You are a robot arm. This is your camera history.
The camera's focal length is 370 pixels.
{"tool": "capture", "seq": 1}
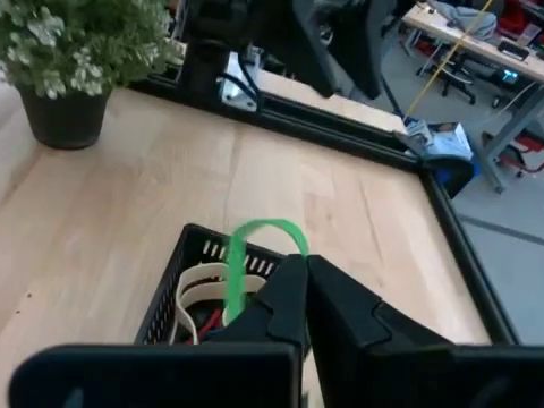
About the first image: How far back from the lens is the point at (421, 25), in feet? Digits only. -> 6.3
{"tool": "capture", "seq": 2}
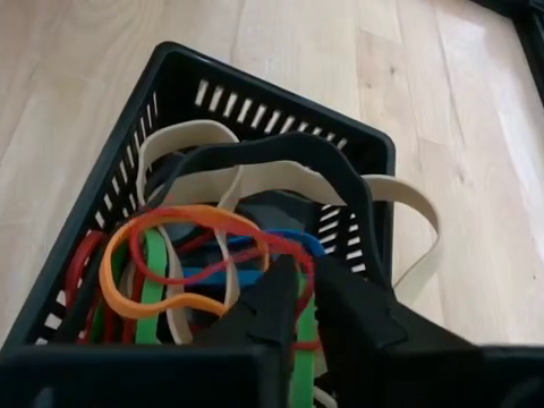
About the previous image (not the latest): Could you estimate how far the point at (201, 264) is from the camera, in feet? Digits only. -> 1.0
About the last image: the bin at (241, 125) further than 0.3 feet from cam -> Yep.
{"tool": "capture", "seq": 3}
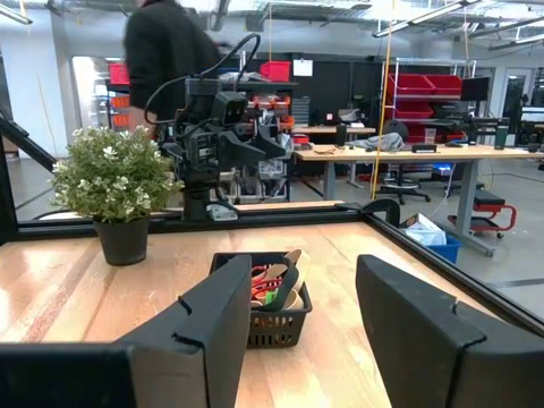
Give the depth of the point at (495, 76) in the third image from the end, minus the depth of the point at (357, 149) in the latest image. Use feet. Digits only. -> 5.0
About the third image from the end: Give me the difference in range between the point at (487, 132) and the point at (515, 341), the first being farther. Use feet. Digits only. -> 9.4
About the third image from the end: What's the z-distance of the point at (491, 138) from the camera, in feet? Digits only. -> 10.2
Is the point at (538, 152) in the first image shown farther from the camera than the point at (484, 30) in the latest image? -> Nope.
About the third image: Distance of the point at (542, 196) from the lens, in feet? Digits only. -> 14.8
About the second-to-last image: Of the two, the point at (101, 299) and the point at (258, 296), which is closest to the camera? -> point at (258, 296)
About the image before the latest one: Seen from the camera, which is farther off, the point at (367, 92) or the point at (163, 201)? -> point at (367, 92)
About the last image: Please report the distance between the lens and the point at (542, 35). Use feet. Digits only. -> 16.9
